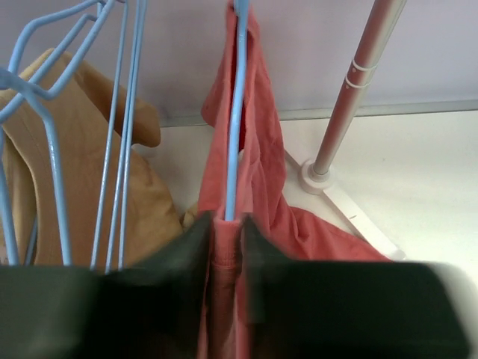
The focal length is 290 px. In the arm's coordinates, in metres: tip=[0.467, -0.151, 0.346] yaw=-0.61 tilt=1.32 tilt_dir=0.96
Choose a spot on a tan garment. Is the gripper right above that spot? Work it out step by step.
Tan garment: pixel (80, 110)
Going straight down, the gripper lands at: (225, 217)
Error right in the picture ≈ -0.148 m
Error up in the picture ≈ 0.135 m
Picture right, in the arm's axes = (cos(yaw), sin(yaw)) = (cos(-0.61), sin(-0.61)) = (0.820, -0.573)
Picture up, in the arm's axes = (-sin(yaw), cos(yaw)) = (0.573, 0.820)
Move = error right × picture right + error up × picture up = -0.148 × (0.820, -0.573) + 0.135 × (0.573, 0.820) = (-0.044, 0.196) m
Goal = tip + move = (0.467, -0.151) + (-0.044, 0.196) = (0.423, 0.045) m
Distance to move = √((-0.044)² + 0.196²) = 0.201 m
Lined up (within 0.02 m)? 0.201 ≥ 0.02, so no
